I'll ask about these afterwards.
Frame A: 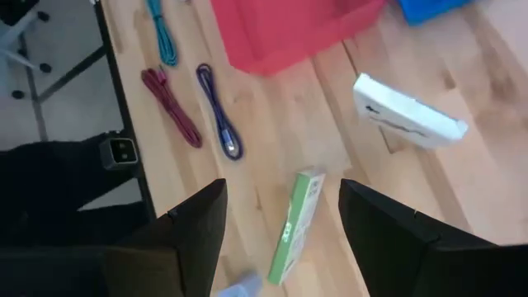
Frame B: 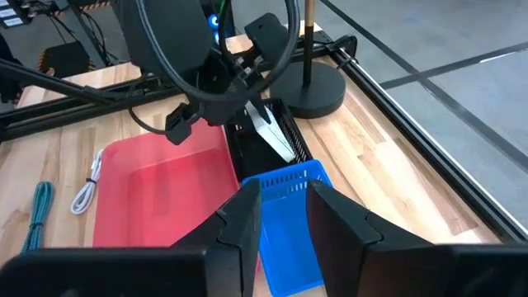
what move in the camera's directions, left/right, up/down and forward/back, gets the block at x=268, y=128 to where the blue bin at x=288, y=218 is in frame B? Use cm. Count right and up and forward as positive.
(2.9, -12.7, 2.4)
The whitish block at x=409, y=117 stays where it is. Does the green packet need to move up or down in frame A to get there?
up
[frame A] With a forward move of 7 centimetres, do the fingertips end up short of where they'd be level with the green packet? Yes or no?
Yes.
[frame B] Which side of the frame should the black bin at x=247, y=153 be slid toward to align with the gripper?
right
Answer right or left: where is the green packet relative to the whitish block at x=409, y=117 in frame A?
left
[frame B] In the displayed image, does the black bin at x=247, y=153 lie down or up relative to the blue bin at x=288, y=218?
up
